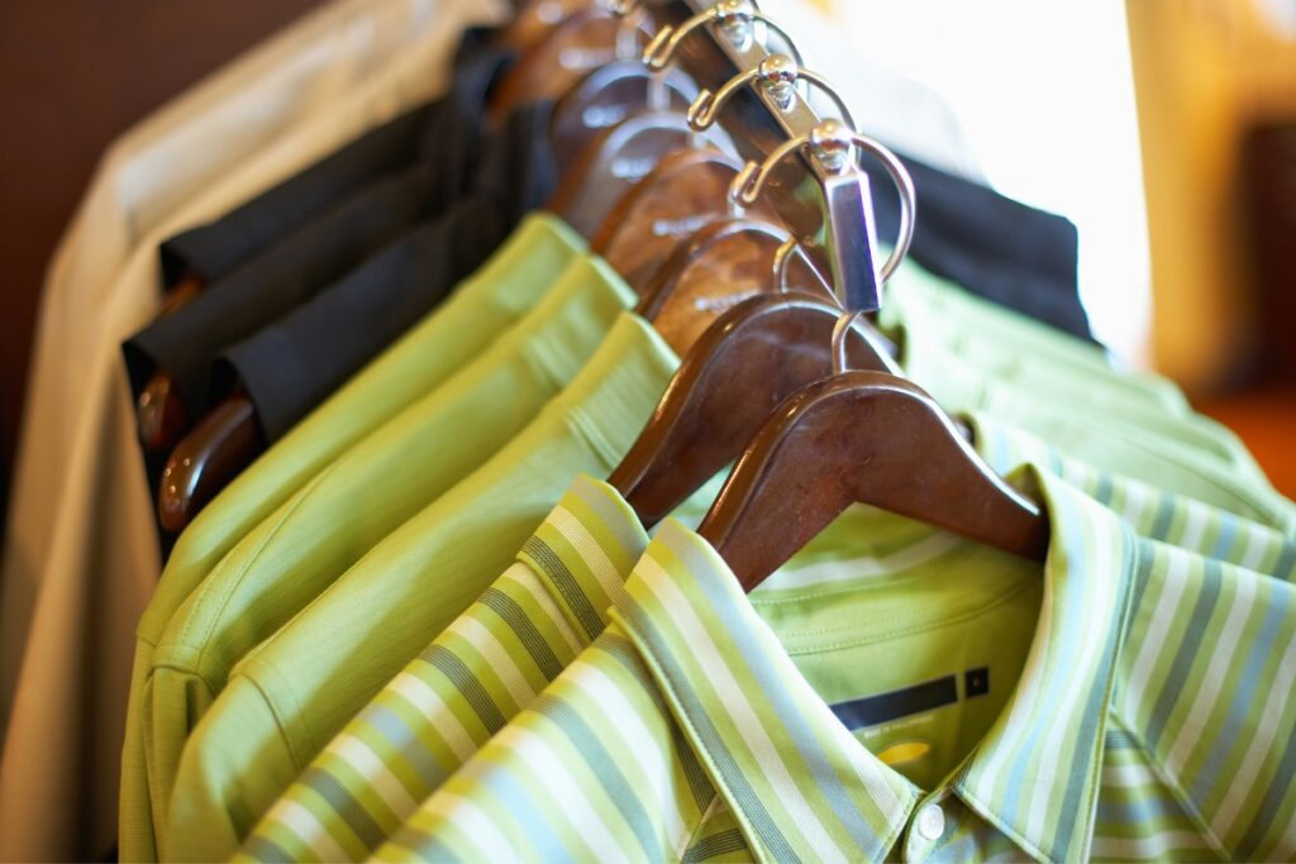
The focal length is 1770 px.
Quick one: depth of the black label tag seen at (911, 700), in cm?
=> The estimated depth of the black label tag seen at (911, 700) from the camera is 83 cm.
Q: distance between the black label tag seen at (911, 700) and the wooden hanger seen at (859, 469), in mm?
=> The distance of the black label tag seen at (911, 700) from the wooden hanger seen at (859, 469) is about 128 mm.
